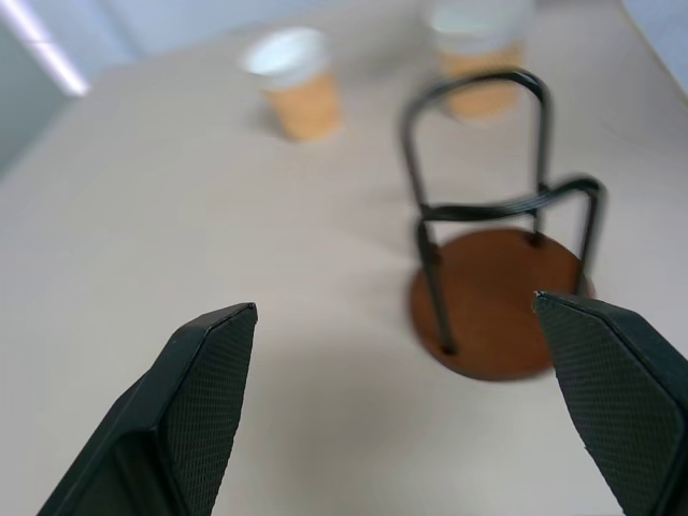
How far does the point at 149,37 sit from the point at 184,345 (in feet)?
3.038

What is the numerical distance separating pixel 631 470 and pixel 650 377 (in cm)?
1.7

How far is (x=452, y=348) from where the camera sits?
0.753 ft

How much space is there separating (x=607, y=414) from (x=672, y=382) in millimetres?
16

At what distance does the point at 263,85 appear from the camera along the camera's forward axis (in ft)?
1.217

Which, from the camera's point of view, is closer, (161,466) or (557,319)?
(161,466)

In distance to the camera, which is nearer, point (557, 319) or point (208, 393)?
point (208, 393)

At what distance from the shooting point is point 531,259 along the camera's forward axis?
0.247 meters

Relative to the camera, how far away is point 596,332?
7.8 centimetres

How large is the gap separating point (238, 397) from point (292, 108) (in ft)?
1.123

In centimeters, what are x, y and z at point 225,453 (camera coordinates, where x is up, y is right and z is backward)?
(-3.7, -2.2, -7.9)

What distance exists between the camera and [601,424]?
7.6cm

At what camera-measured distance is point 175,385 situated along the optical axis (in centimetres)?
6.4

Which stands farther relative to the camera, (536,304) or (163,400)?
(536,304)

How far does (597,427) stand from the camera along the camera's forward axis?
78 millimetres

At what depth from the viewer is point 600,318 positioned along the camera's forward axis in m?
0.077

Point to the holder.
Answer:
(496,312)

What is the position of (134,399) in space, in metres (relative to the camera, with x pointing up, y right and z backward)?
(-0.021, -0.031, -0.063)
